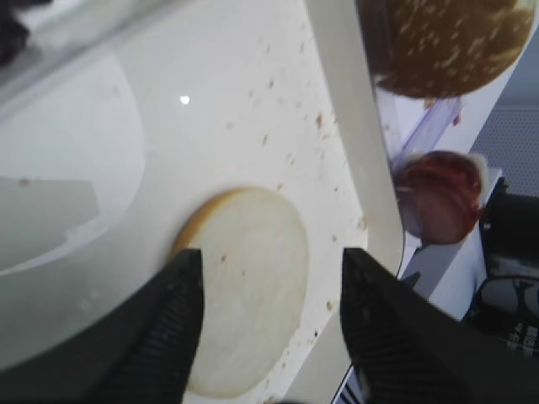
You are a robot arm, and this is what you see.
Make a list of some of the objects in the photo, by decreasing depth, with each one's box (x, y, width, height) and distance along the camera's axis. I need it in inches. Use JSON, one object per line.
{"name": "purple plastic object", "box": [391, 98, 71, 75], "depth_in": 14.2}
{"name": "round beige disc", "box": [174, 189, 134, 209], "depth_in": 7.9}
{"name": "white tray", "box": [0, 0, 403, 404], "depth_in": 5.7}

